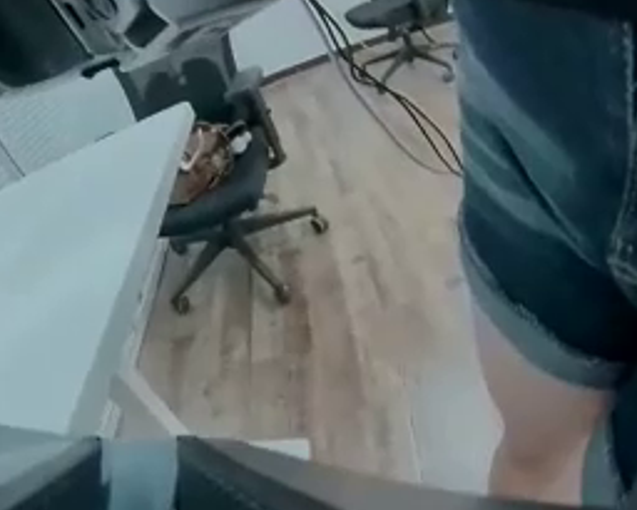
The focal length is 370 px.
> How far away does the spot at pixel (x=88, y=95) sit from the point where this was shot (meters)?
1.191 meters
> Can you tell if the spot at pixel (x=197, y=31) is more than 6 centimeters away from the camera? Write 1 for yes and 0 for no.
1
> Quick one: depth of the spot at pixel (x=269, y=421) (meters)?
0.992 meters
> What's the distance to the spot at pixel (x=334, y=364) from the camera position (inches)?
43.8 inches
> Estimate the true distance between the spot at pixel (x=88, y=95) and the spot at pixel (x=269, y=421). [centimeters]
133.3 centimeters
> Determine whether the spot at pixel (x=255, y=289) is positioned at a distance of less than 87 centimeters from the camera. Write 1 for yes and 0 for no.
0
